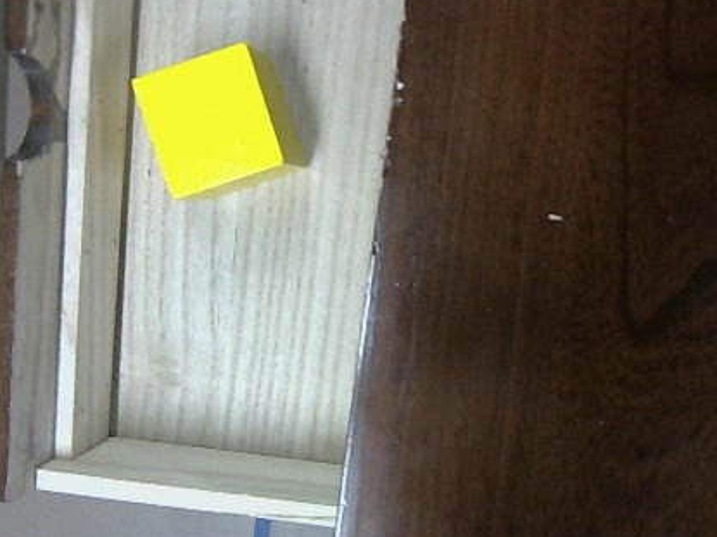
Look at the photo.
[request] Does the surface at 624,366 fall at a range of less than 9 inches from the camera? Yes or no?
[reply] No
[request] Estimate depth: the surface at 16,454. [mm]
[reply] 340 millimeters
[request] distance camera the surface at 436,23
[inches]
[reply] 11 inches
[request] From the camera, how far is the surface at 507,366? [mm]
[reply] 289 millimeters
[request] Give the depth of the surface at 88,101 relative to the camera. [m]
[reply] 0.35 meters
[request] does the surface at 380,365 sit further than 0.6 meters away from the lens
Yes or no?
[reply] No
